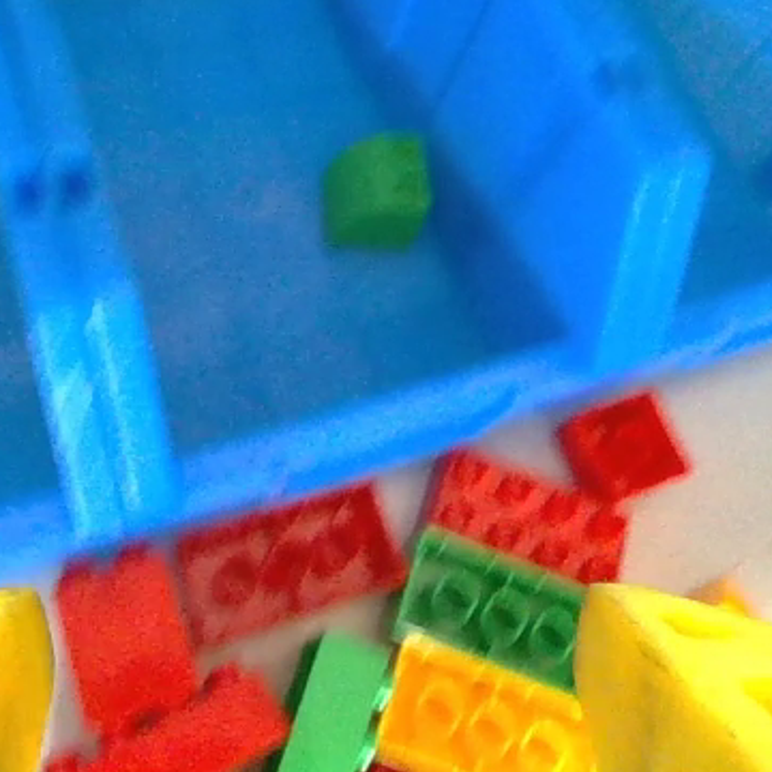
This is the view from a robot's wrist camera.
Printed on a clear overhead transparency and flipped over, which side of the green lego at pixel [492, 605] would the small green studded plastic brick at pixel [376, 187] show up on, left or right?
Right

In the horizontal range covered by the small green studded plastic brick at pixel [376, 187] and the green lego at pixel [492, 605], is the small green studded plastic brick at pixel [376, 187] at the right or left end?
Left

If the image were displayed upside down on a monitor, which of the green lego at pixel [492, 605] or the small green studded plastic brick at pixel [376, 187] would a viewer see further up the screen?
The green lego

